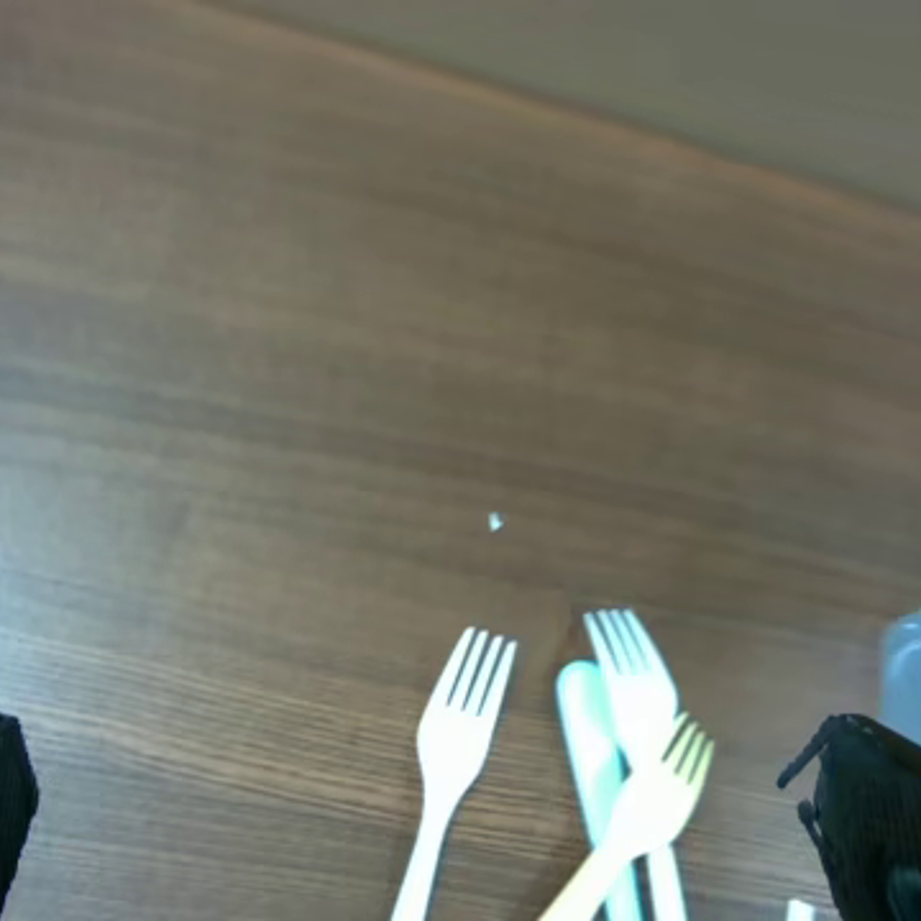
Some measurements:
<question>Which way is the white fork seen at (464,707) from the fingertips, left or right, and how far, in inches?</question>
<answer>The arm's lateral step to align the jaws with the white fork seen at (464,707) is 0.6 in to the right.</answer>
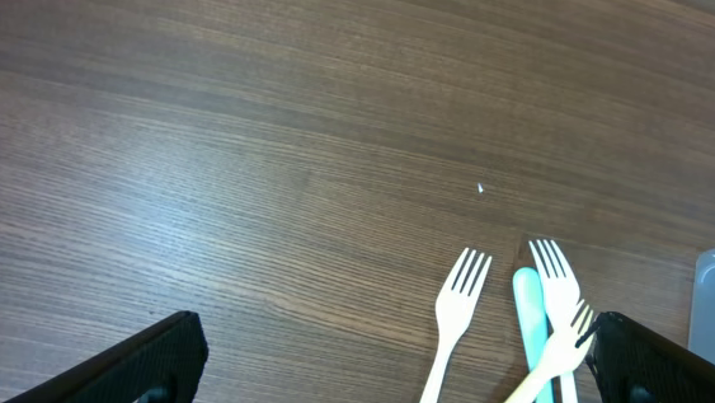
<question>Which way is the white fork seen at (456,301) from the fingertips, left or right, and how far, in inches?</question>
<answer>The arm's lateral step to align the jaws with the white fork seen at (456,301) is 1.5 in to the right.</answer>
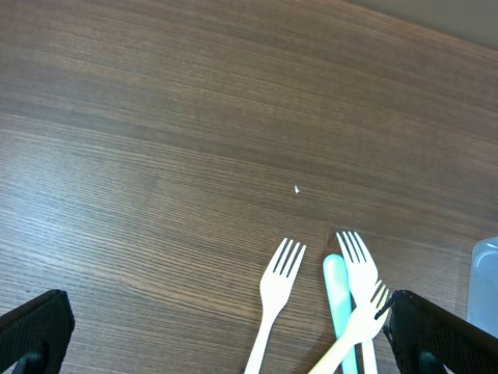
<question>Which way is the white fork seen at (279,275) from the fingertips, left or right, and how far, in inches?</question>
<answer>The arm's lateral step to align the jaws with the white fork seen at (279,275) is 1.6 in to the right.</answer>
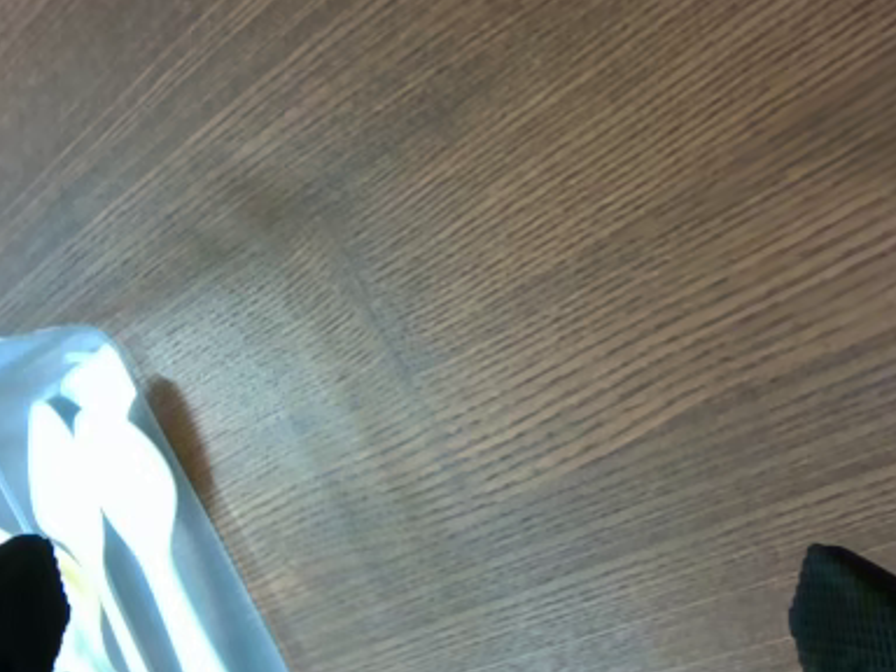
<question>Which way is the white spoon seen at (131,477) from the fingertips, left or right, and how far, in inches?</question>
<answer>The arm's lateral step to align the jaws with the white spoon seen at (131,477) is 4.0 in to the left.</answer>
